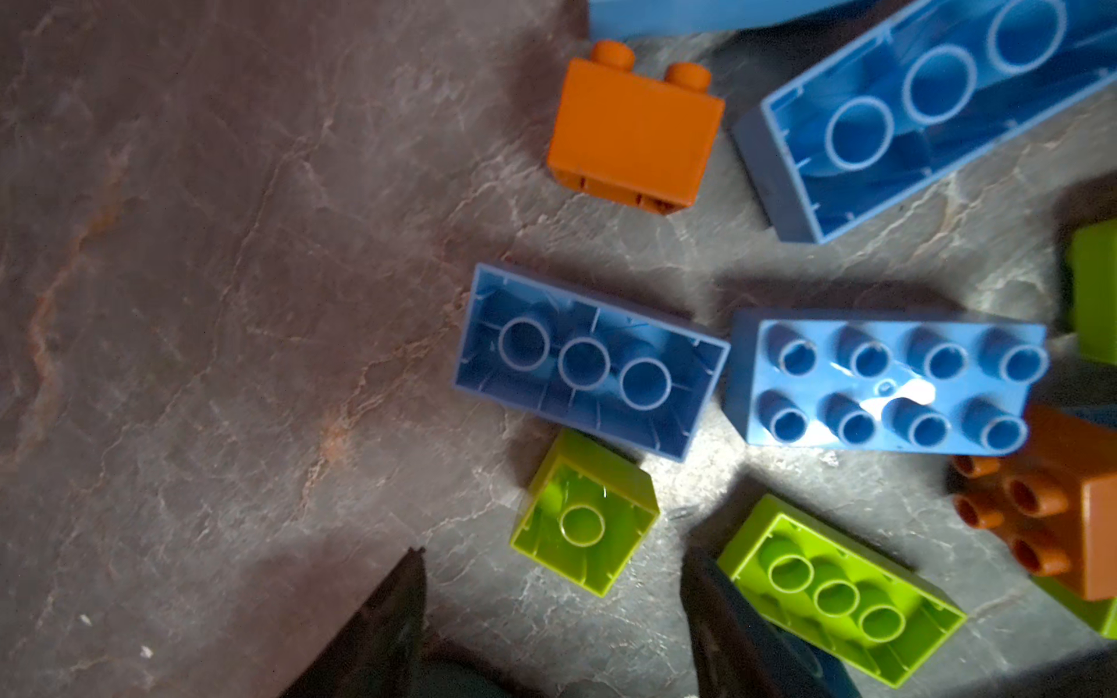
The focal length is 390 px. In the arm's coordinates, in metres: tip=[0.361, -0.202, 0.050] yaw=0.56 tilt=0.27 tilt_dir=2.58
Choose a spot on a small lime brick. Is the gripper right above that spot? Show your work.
Small lime brick: at (583, 513)
Where the gripper would land: (559, 515)
Error right in the picture ~ 0.007 m
Error up in the picture ~ 0.000 m
Picture right, in the arm's axes = (cos(yaw), sin(yaw)) = (cos(0.56), sin(0.56)) = (0.847, 0.531)
Picture up, in the arm's axes = (-sin(yaw), cos(yaw)) = (-0.531, 0.847)
Move = error right * picture right + error up * picture up = 0.007 * (0.847, 0.531) + 0.000 * (-0.531, 0.847) = (0.006, 0.004) m
New position = tip + move = (0.361, -0.202) + (0.006, 0.004) = (0.367, -0.198) m
Distance to move = sqrt(0.006**2 + 0.004**2) = 0.007 m
Lined up (within 0.02 m)? 0.007 < 0.02, so yes
